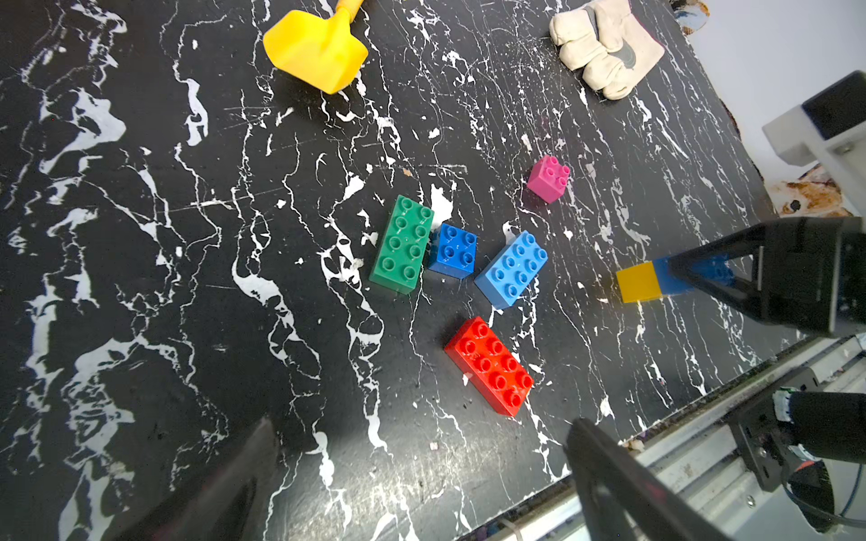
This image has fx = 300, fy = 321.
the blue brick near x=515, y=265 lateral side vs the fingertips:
Right.
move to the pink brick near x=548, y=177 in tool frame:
Right by 12.2 cm / up by 2.7 cm / forward by 23.5 cm.
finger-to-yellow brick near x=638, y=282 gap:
29.0 cm.
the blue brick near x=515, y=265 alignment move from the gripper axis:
Right by 7.7 cm / down by 2.6 cm.
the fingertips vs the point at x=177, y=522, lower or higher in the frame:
Higher.
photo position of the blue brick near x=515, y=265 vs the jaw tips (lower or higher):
Higher.
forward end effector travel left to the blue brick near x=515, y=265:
16.2 cm.
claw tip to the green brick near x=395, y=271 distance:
12.7 cm.
